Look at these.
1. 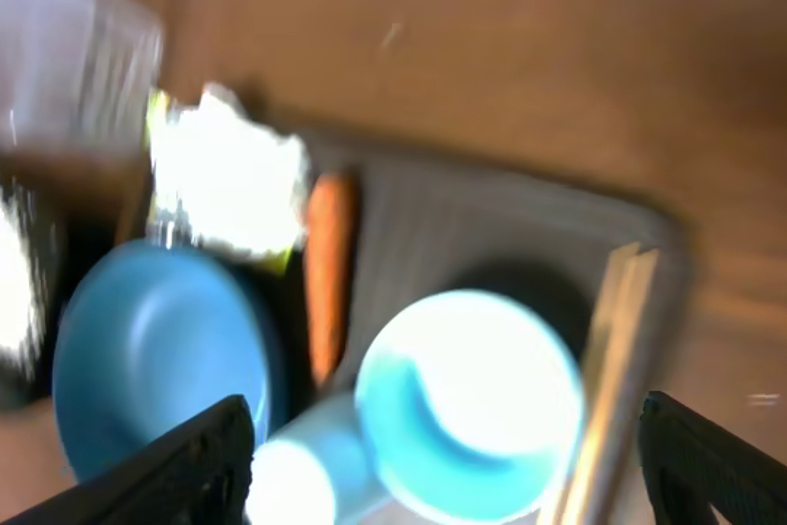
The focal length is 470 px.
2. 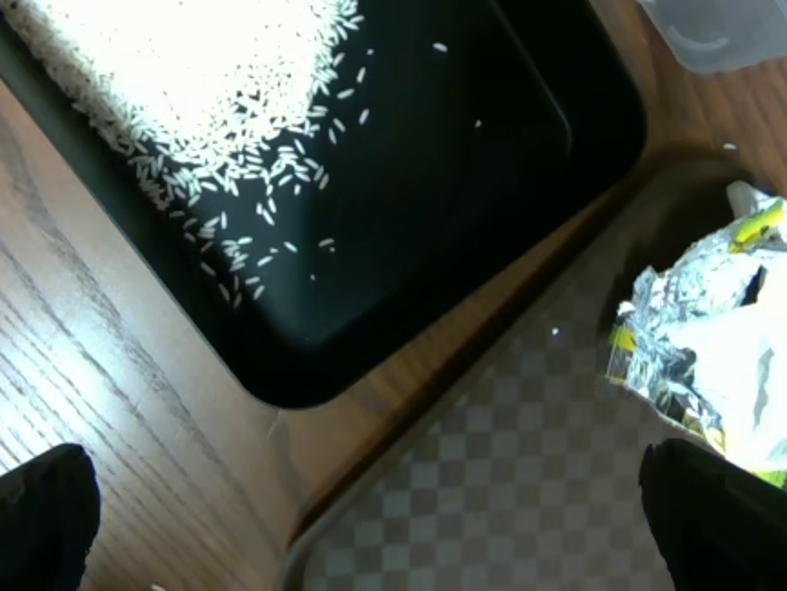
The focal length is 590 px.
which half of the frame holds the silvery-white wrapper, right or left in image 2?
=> Right
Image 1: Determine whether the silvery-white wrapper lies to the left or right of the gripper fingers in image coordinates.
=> Left
